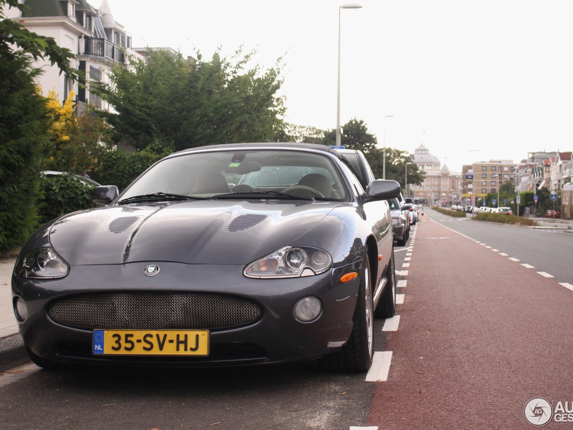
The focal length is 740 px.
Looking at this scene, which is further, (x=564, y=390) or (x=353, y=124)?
(x=353, y=124)

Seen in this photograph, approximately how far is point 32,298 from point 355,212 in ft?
6.70

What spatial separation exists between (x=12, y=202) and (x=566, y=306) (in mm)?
7705

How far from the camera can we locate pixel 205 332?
373 cm

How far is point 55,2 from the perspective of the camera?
141ft

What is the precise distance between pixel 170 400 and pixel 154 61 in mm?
18091

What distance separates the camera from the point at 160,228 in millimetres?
4174

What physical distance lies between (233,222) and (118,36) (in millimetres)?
54639

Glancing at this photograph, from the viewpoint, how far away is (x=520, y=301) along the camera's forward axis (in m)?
8.05

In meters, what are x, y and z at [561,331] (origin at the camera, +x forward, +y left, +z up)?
(6.08, -2.25, -0.96)

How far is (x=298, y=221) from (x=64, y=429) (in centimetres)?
168

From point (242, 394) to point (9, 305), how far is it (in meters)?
3.54

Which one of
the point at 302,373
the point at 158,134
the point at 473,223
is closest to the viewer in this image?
the point at 302,373

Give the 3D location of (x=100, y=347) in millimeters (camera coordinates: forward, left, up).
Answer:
(3803, 966, -684)

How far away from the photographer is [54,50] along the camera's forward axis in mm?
11074

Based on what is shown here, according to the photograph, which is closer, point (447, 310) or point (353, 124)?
point (447, 310)

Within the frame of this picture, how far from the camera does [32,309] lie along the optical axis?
156 inches

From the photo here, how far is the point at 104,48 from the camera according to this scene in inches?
1849

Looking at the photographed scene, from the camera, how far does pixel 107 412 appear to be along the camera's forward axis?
145 inches

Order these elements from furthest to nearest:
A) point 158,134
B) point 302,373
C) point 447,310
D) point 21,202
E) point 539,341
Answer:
point 158,134 → point 21,202 → point 447,310 → point 539,341 → point 302,373

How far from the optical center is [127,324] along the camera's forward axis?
3.77m

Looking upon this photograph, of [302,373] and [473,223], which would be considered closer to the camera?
[302,373]

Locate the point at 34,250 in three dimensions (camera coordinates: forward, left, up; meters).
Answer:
(4.16, 1.43, -0.20)
